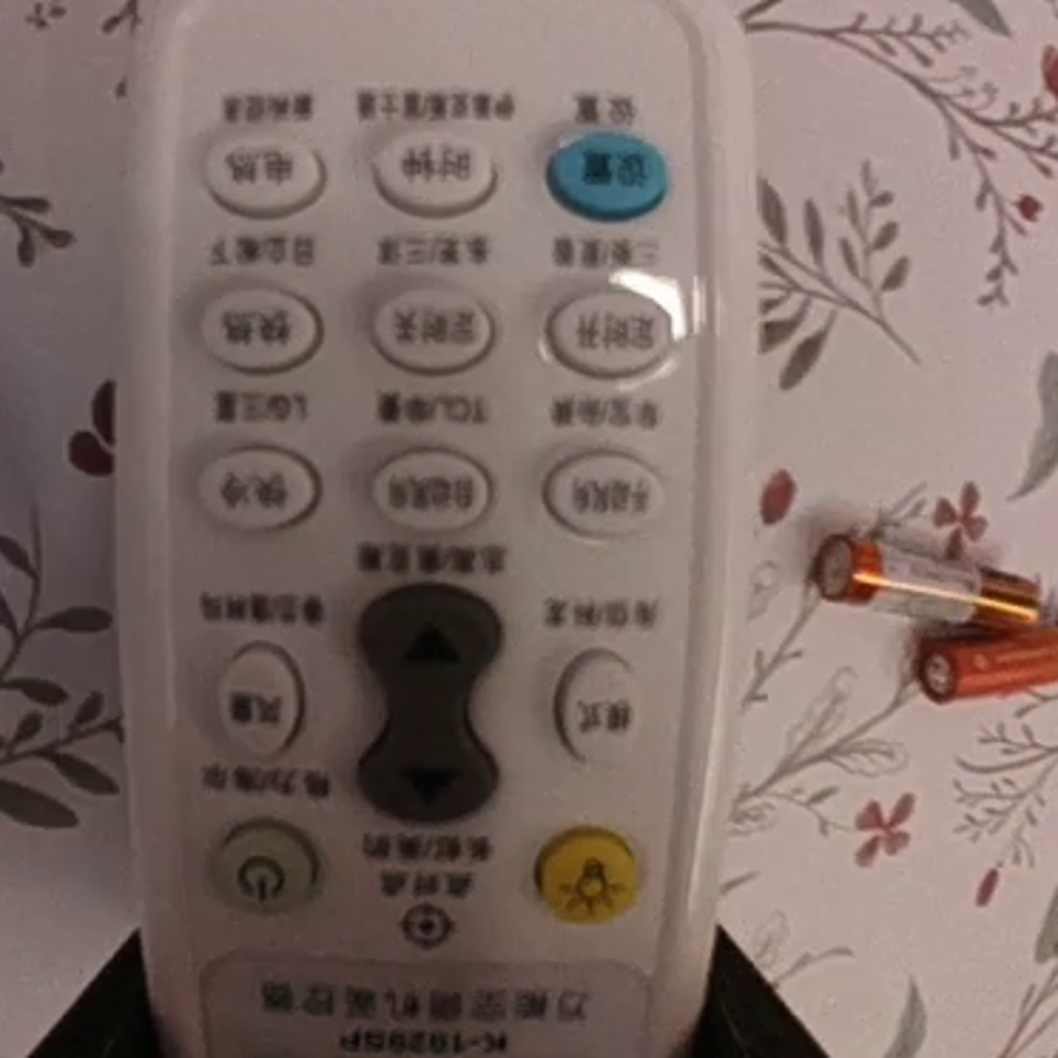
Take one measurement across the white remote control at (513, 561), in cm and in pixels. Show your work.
Physical size ≈ 4.6 cm
Edges: (120, 561), (743, 561)
Apparent size = 743 - 120 = 623 px
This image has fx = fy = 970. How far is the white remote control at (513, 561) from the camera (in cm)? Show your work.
Distance from the camera = focal length × physical size / apparent size = 970 × 4.6 / 623 = 7.2 cm
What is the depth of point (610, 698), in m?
0.07
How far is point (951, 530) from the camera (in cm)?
14.5
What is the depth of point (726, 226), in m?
0.07
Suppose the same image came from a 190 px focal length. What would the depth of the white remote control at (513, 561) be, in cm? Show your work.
Distance from the camera = focal length × physical size / apparent size = 190 × 4.6 / 623 = 1.4 cm
